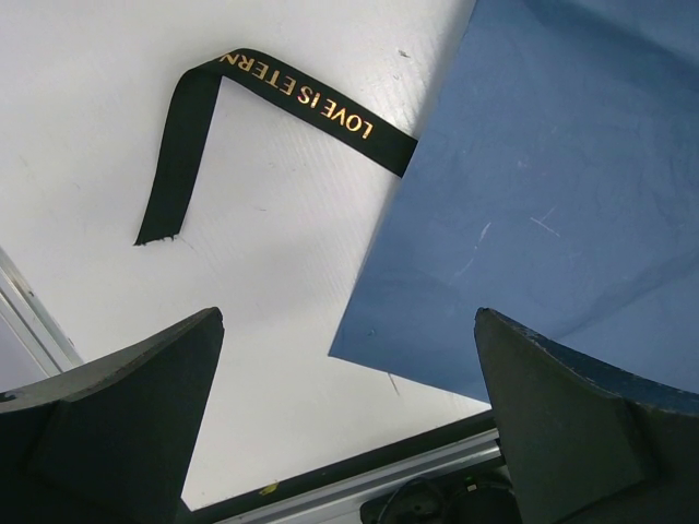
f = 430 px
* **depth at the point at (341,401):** 0.34 m
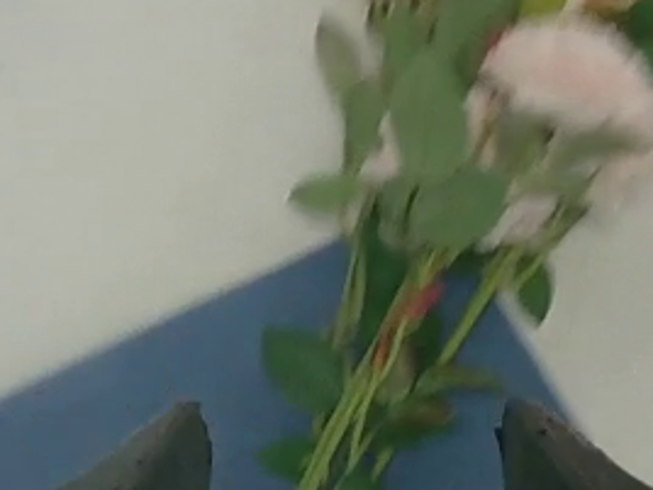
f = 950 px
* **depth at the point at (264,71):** 0.50 m
